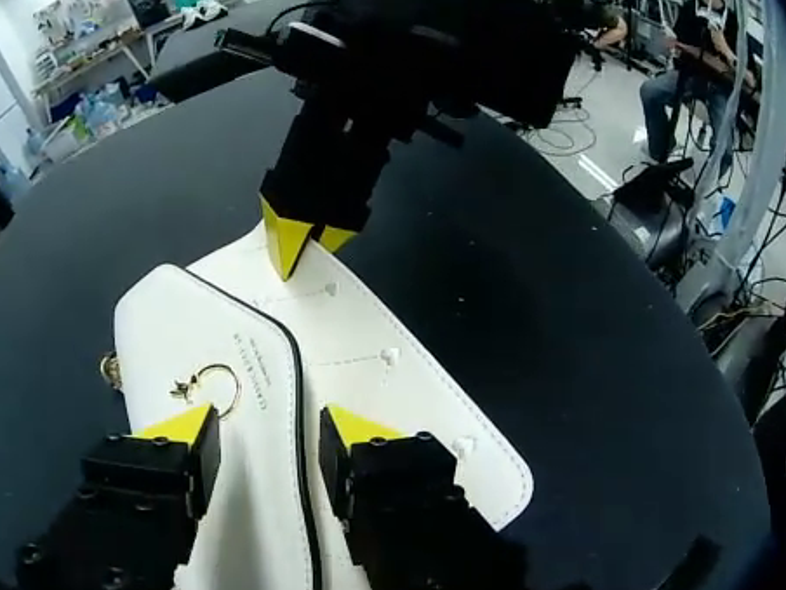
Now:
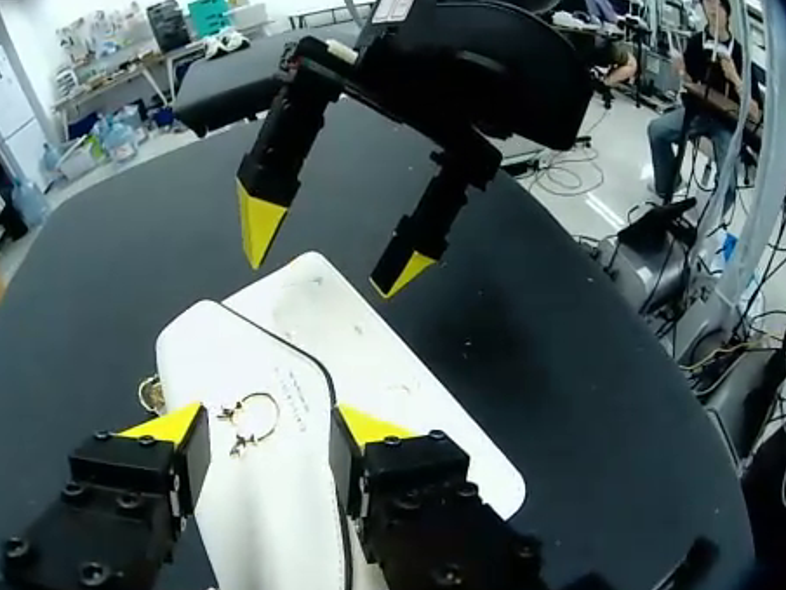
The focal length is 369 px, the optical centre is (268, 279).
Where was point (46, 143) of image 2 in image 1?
[28, 128]
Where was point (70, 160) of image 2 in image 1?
[54, 143]
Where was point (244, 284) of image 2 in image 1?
[212, 249]
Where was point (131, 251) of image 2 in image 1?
[102, 224]
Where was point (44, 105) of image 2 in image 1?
[25, 90]
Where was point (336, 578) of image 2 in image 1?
[304, 581]
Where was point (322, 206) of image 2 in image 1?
hidden
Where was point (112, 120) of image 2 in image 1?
[93, 100]
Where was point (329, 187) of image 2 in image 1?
hidden
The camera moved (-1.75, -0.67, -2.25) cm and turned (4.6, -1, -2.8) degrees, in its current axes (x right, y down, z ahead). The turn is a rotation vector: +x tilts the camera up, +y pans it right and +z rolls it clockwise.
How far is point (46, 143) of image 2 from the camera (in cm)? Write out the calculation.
In image 1: (28, 128)
Lens distortion: too large to triangulate
Estimated depth ≈ 381.1 cm
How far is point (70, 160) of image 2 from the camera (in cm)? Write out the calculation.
In image 1: (54, 143)
Lens distortion: too large to triangulate
Estimated depth ≈ 359.5 cm
